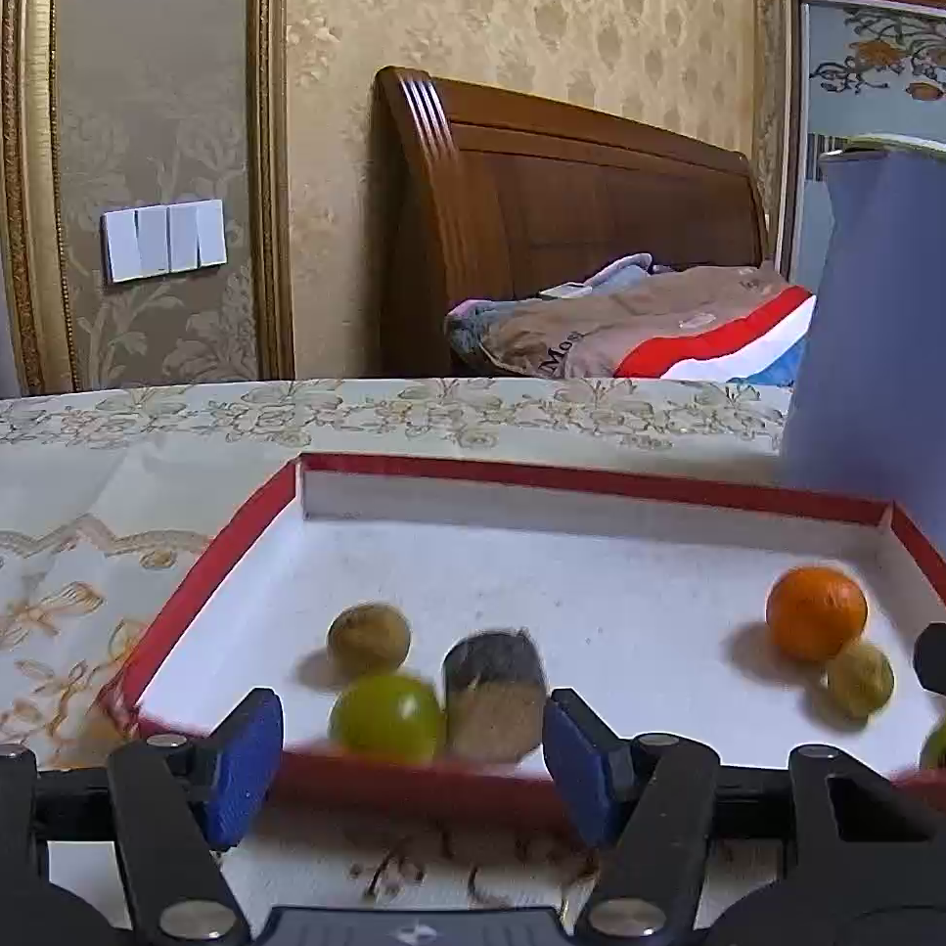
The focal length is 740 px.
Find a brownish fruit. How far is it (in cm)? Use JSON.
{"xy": [369, 639], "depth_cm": 25.8}
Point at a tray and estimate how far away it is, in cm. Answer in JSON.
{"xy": [635, 581], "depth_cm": 32.7}
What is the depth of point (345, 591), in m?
0.323
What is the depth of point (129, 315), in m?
0.865
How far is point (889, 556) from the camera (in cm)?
32.6
